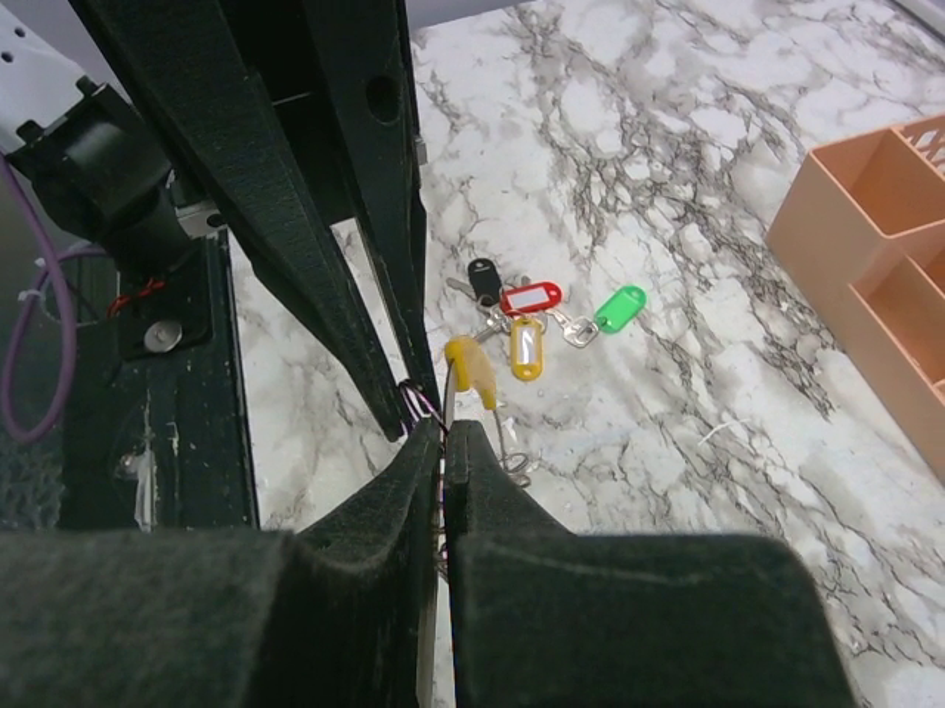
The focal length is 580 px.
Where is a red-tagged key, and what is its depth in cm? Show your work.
Location: (539, 295)
Endpoints: (500, 304), (560, 292)
Apparent size = √((560 - 500)² + (304 - 292)²) = 61 px
Physical size ≈ 4.7 cm
Distance from the camera = focal length · physical size / apparent size = 580 · 4.7 / 61 = 44.7 cm
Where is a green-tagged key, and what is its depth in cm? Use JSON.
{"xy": [628, 301], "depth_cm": 43.5}
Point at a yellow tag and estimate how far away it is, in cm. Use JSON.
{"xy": [526, 328], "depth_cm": 42.5}
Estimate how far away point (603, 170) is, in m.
0.51
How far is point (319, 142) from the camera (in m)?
0.14
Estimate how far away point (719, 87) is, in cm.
55.3
